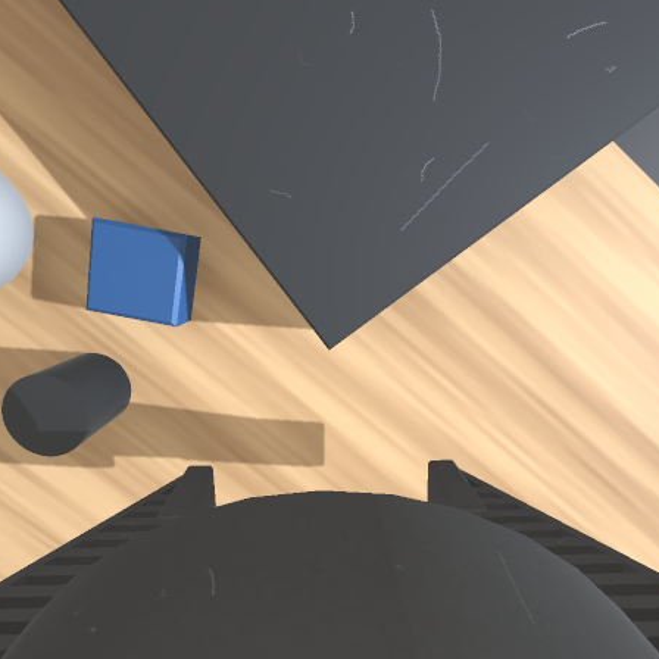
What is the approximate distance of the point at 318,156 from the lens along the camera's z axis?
9.9 centimetres

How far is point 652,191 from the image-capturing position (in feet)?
0.430

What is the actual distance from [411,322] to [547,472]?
0.070m

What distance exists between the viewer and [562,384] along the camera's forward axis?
0.140m

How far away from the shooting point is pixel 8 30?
0.403 ft

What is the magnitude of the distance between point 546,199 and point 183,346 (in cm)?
11.9

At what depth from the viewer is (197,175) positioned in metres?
0.100

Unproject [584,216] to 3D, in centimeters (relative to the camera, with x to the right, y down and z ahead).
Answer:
(7.5, -3.3, 13.2)

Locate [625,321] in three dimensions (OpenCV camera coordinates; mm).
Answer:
(91, -2, 137)

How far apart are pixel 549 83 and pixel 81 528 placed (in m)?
0.191

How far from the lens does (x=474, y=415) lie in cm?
14.2

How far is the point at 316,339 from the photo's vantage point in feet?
0.451

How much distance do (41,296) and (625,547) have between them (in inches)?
8.39

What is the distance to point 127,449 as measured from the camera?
0.143 metres
